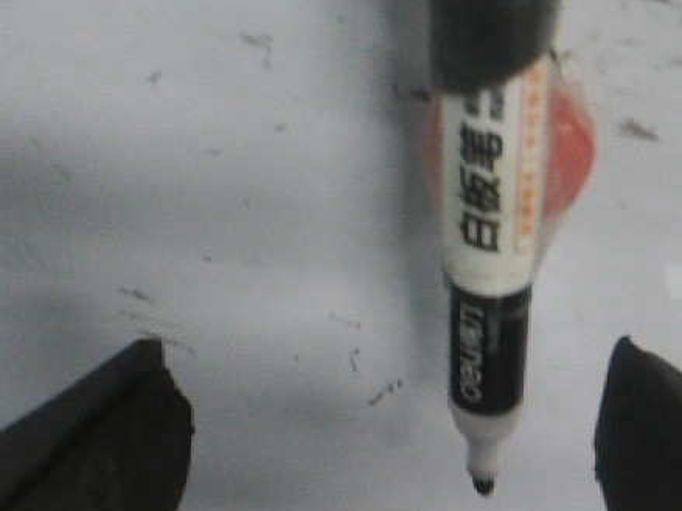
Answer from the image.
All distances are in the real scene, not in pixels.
The straight-line distance between the point at 608,462 and the point at 174,204 is 9.6 centimeters.
Judging by eye, the point at 581,399 is 17.3 centimeters from the camera.
The Euclidean distance from the point at 477,440 to the point at 5,446 measures 8.5 centimeters.
The depth of the point at 174,204 is 15.7 centimeters.
The estimated distance from the point at 118,339 to the point at 286,97 is 7.9 centimeters.
The photo places the point at 5,446 at a depth of 8.6 centimeters.
